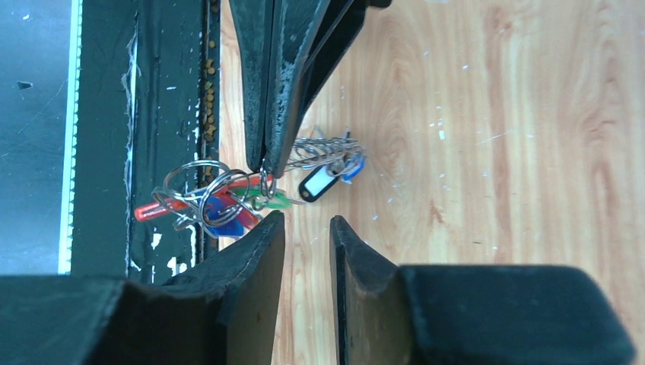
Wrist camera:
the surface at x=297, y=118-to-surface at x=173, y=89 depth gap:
199 mm
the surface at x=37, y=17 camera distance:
318 mm
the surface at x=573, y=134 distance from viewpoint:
306 mm
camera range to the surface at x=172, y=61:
316 mm
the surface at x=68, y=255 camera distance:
304 mm
